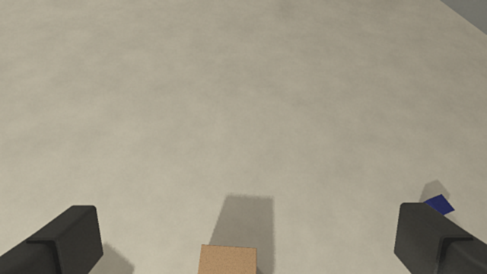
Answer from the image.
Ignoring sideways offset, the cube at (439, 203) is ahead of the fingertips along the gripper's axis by 10.4 in.
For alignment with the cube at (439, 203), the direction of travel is right.
